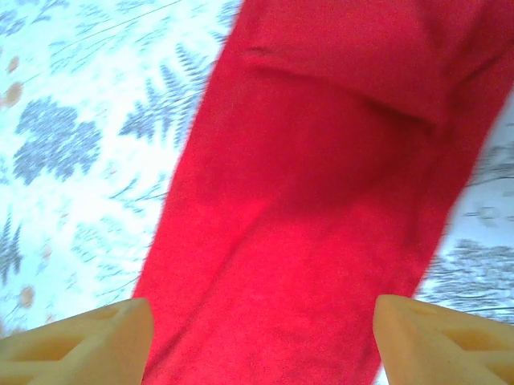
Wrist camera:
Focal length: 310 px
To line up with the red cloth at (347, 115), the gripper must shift right.
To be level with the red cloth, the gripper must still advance eleven centimetres.
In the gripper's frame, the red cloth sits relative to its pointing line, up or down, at four centimetres up.
